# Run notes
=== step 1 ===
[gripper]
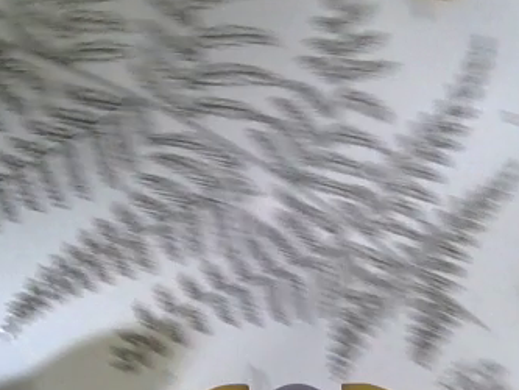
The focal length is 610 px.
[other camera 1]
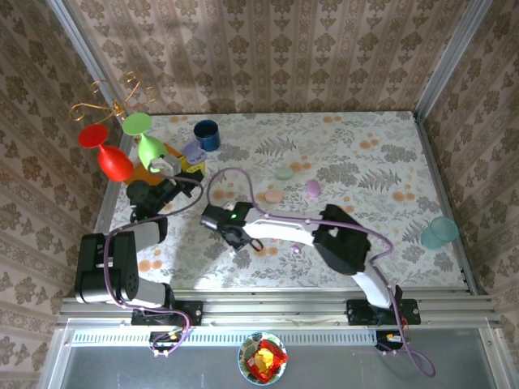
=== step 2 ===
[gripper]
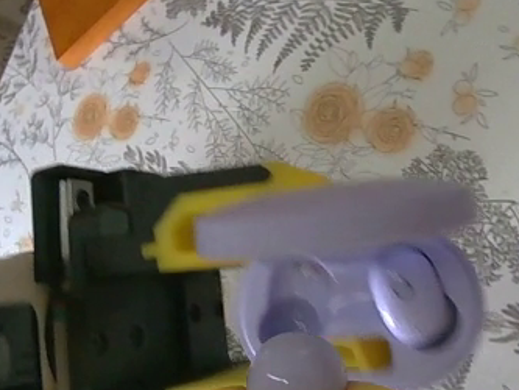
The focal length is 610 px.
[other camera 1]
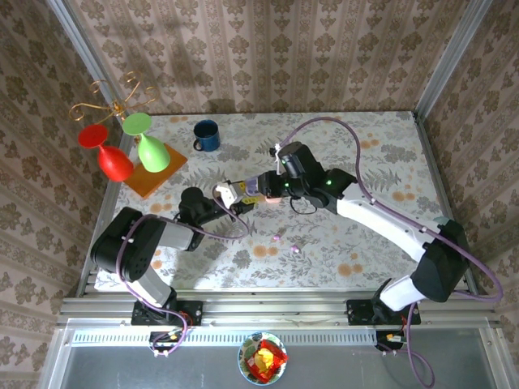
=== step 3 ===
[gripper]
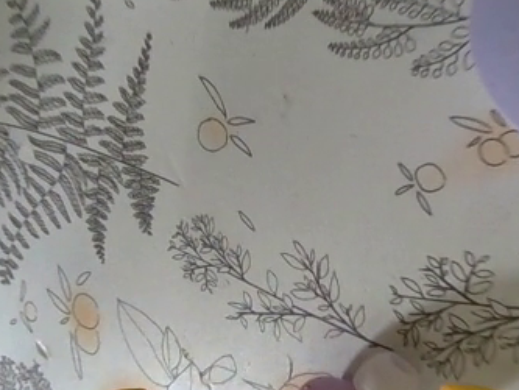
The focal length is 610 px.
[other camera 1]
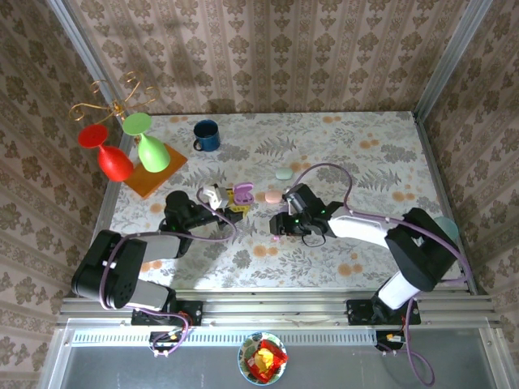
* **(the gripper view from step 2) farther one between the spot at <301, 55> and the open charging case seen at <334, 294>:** The spot at <301, 55>
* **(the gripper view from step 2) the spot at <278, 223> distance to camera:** 11 centimeters
